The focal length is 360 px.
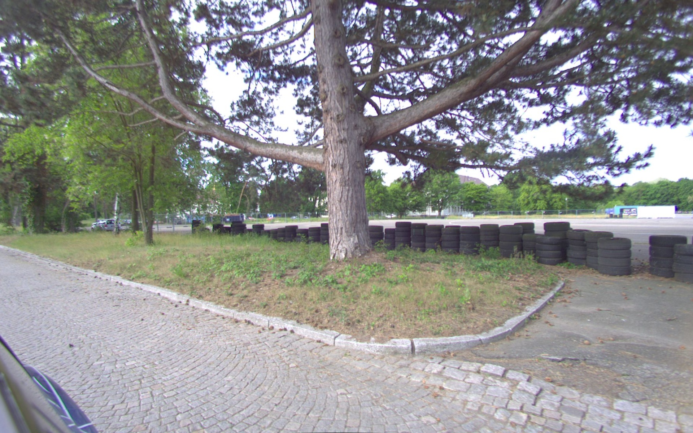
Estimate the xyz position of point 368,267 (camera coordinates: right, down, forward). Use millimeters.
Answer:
(539, 982, 7009)

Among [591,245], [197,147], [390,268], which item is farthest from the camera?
[197,147]

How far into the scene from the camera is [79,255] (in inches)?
530

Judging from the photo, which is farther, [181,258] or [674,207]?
[674,207]

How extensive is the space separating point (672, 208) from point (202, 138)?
9538 centimetres

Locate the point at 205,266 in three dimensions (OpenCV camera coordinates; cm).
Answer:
(-343, 125, 907)

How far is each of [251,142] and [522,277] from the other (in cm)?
749

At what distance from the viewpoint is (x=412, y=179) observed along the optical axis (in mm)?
13808

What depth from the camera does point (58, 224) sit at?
33.8 meters

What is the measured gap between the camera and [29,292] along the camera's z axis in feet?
25.5

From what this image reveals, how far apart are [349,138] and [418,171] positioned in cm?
619

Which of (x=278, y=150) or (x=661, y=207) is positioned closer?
(x=278, y=150)

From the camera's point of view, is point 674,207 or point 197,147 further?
point 674,207

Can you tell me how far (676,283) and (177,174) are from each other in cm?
1947

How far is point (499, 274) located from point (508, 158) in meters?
2.32

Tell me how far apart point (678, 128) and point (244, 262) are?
461 inches

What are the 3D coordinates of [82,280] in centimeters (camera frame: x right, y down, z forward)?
(-692, 168, 962)

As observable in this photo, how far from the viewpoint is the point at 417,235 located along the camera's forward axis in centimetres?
1326

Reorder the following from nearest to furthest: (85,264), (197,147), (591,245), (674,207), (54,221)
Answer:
(591,245) < (85,264) < (197,147) < (54,221) < (674,207)

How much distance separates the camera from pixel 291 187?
14473 millimetres

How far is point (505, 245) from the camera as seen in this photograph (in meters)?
11.2

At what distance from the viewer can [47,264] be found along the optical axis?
13.6 meters

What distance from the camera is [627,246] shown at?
796cm
